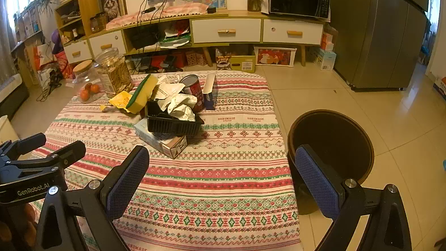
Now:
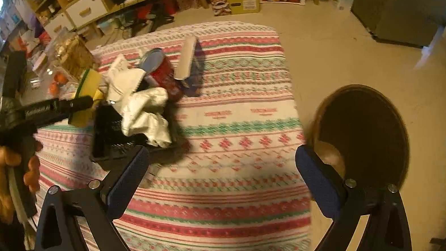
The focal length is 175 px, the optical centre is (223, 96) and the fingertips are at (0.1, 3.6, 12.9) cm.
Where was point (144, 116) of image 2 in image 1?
[183, 106]
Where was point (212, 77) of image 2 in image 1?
[222, 100]
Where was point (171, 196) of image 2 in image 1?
[192, 163]
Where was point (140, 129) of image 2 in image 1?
[179, 113]
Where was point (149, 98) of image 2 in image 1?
[187, 98]
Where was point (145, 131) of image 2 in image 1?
[183, 115]
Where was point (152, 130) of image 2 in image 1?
[185, 115]
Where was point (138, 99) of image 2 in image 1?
[181, 96]
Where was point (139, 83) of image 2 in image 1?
[181, 89]
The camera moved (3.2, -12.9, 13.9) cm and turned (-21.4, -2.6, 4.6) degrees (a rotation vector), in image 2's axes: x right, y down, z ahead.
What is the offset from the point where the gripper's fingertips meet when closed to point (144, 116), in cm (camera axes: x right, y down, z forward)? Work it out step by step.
Match in image 1: (183, 106)
Lens distortion: small
Without the rotation = (183, 106) rotated by (21.4, 2.6, -4.6) degrees = (188, 42)
Shift in y = 42 - 116 = -74 px
Pixels from centre = 42 - 96 = -54 px
Depth = (focal length * move down - pixels from centre * move ahead) / shift = (175 * (-12.9) - (-54) * 13.9) / (-74) = (-2257.5 - (-750.6)) / (-74) = -1506.9 / (-74) = 20.4 cm
Right of the camera ~ -9.9 cm
Down from the camera ~ 2.5 cm
Offset = (right, down, depth) - fingertips = (-9.9, 2.5, 20.4) - (0.1, 3.6, 12.9) = (-10.0, -1.1, 7.5) cm
If I closed now, would that point be between the fingertips? no
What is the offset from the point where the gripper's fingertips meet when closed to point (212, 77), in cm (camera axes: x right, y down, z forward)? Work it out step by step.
Match in image 1: (222, 100)
Lens distortion: small
Without the rotation = (222, 100) rotated by (21.4, 2.6, -4.6) degrees = (228, 32)
Shift in y = 32 - 77 = -45 px
Pixels from centre = 32 - 96 = -64 px
Depth = (focal length * move down - pixels from centre * move ahead) / shift = (175 * (-12.9) - (-64) * 13.9) / (-45) = (-2257.5 - (-889.6)) / (-45) = -1367.9 / (-45) = 30.4 cm
Right of the camera = (x - centre x) * depth / focal length = (212 - 223) * 30.4 / 175 = -1.9 cm
Down from the camera = (y - centre y) * depth / focal length = (77 - 96) * 30.4 / 175 = -3.3 cm
Offset = (right, down, depth) - fingertips = (-1.9, -3.3, 30.4) - (0.1, 3.6, 12.9) = (-2.0, -6.9, 17.5) cm
If I closed now, would that point be between the fingertips? no
